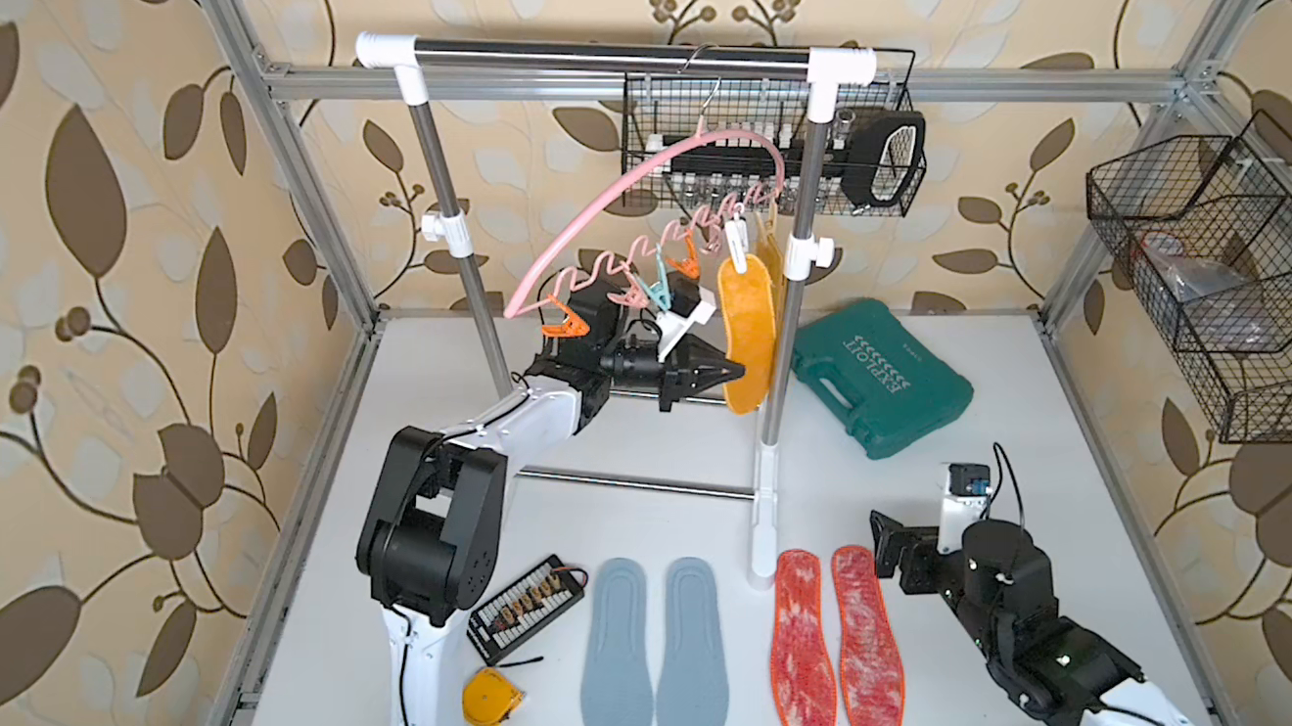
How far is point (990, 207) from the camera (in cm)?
109.7
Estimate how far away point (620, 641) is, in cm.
87.7
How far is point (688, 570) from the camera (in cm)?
93.2
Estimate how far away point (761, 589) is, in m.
0.916
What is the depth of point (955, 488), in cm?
71.2
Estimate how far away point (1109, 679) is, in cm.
56.8
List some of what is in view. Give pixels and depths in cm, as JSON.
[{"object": "green plastic tool case", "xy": [863, 361], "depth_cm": 109.9}]
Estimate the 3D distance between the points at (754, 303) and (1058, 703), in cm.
46.9
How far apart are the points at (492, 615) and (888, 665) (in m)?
0.481
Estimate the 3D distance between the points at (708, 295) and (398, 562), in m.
0.422
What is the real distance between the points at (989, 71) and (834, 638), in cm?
74.7
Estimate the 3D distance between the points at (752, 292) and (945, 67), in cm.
42.4
